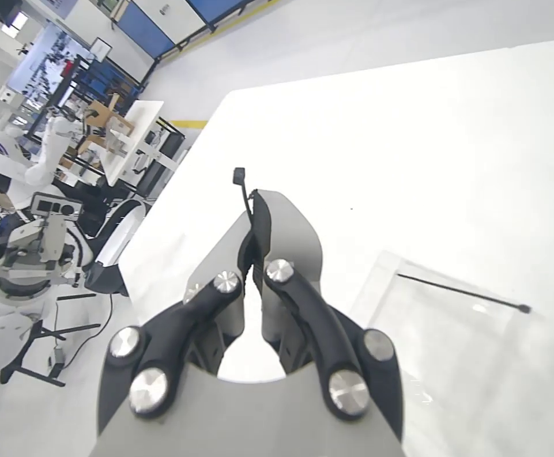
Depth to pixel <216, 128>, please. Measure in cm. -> About 65 centimetres from the camera.
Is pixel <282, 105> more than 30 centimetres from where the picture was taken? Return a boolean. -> True
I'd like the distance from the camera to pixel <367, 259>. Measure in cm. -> It's about 29 centimetres away.
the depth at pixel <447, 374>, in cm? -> About 22 centimetres from the camera.
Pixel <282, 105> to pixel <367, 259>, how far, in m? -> approx 0.36 metres
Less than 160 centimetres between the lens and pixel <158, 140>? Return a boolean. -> False
